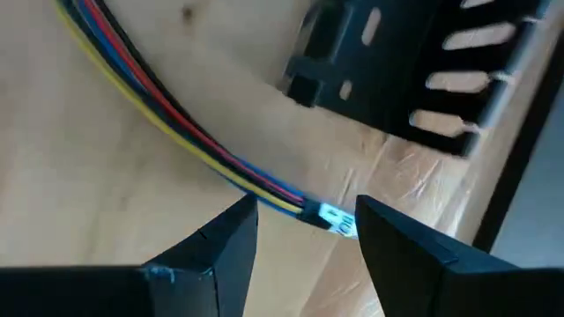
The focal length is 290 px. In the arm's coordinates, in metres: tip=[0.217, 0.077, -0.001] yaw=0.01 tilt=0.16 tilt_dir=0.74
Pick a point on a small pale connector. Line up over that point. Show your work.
Small pale connector: at (334, 217)
Spot straight below the gripper: (302, 195)
Offset right in the picture ≈ 0.015 m
Offset up in the picture ≈ -0.011 m
Picture right, in the arm's axes = (cos(yaw), sin(yaw)) = (cos(0.01), sin(0.01)) = (1.000, 0.010)
Picture up, in the arm's axes = (-sin(yaw), cos(yaw)) = (-0.010, 1.000)
Move = offset right × picture right + offset up × picture up = 0.015 × (1.000, 0.010) + (-0.011) × (-0.010, 1.000) = (0.015, -0.011) m
New position = tip + move = (0.217, 0.077) + (0.015, -0.011) = (0.232, 0.066) m
Length of the move = √(0.015² + (-0.011)²) = 0.019 m
Lined up to begin with (within 0.02 m)? 0.019 < 0.02, so yes
